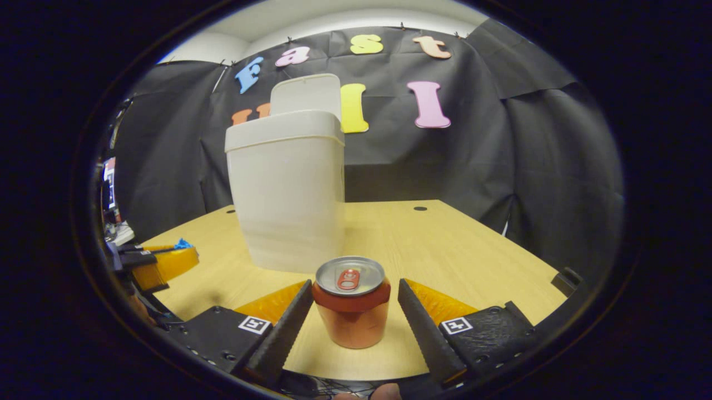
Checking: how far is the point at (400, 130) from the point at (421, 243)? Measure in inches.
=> Estimated: 22.9 inches.
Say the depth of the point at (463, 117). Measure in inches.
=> 24.0 inches or so.
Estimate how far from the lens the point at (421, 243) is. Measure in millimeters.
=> The depth is 378 millimeters.
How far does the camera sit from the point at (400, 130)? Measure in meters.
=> Maybe 0.701 meters.
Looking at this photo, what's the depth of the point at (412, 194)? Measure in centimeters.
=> About 77.3 centimeters.
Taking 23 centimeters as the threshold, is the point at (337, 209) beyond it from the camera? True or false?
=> true
